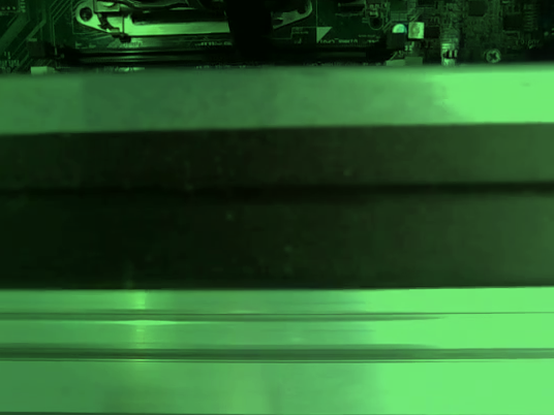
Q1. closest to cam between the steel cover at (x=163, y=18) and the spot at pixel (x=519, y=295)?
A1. The steel cover at (x=163, y=18)

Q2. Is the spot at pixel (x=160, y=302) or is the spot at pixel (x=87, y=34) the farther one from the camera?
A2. The spot at pixel (x=160, y=302)

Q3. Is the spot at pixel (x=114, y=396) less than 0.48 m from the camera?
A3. Yes

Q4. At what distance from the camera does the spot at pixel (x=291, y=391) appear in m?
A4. 0.218 m

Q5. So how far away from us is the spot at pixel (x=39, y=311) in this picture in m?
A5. 0.219 m

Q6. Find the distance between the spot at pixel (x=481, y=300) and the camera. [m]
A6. 0.209 m

